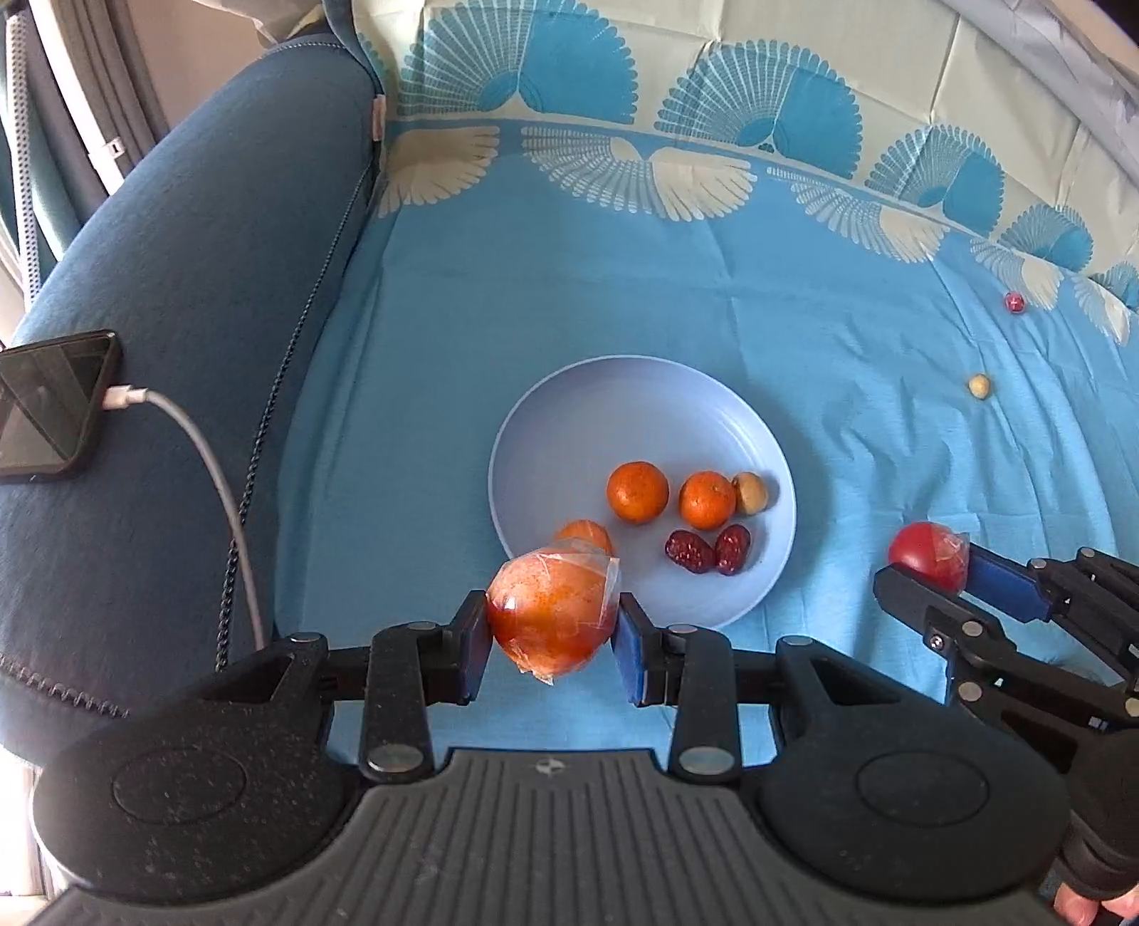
Of the plastic-wrapped orange-red fruit @ (x=552, y=602) and the pale blue plate, the more remote from the camera is the pale blue plate.
The estimated depth of the orange fruit @ (x=638, y=486) from the camera is 12 inches.
